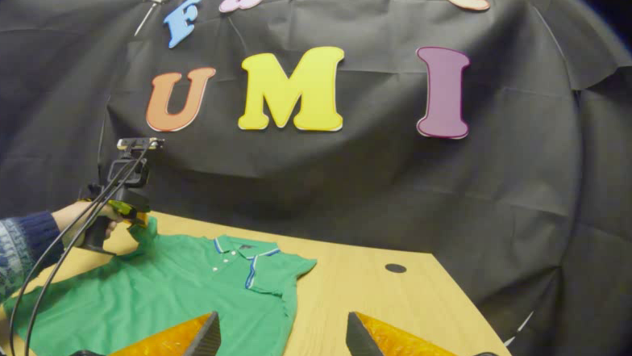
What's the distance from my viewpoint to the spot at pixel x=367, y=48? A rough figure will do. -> About 68 cm.
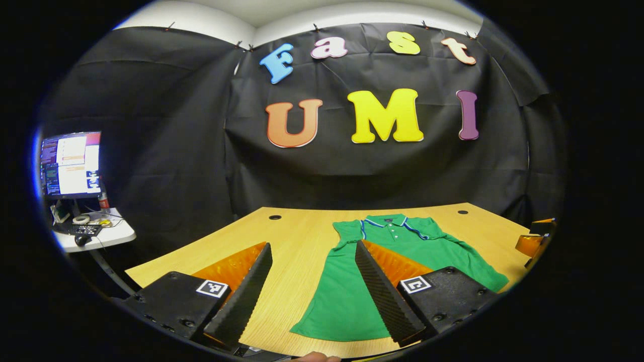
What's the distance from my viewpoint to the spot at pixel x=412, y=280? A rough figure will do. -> About 6 cm.
